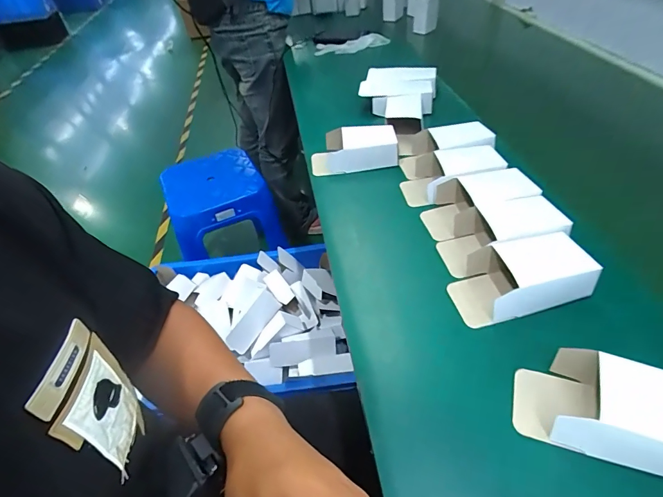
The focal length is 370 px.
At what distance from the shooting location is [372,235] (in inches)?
20.44

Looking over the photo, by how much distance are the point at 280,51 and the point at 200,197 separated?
1.625 feet

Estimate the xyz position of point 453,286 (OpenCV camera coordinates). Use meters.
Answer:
(0.144, 0.045, 0.435)

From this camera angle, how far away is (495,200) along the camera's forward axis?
0.543 meters

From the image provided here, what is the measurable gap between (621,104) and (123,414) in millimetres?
1308

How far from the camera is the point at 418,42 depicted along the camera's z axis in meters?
1.224

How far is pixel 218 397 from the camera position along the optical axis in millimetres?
273

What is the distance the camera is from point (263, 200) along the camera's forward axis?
116.4 centimetres

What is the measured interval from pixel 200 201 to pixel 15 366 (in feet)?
3.123

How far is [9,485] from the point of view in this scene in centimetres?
17.7

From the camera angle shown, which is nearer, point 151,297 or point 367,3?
point 151,297

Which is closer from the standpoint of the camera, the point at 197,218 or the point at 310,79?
the point at 310,79

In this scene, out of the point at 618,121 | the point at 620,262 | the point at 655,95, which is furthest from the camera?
the point at 618,121

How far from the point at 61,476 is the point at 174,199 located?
1.018m

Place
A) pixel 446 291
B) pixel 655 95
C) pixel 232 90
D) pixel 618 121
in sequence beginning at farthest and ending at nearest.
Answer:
pixel 232 90, pixel 618 121, pixel 655 95, pixel 446 291

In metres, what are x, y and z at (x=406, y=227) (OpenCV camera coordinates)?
(0.106, -0.030, 0.524)

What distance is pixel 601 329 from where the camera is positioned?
437 mm

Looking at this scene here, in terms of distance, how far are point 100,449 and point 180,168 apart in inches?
42.44

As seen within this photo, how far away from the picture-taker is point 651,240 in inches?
45.19

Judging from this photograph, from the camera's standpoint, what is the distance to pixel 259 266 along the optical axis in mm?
1044

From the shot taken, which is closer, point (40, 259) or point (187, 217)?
point (40, 259)

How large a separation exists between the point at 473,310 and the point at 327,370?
0.433 meters

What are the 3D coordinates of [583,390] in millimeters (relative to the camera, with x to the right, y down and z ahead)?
(234, 132, 343)
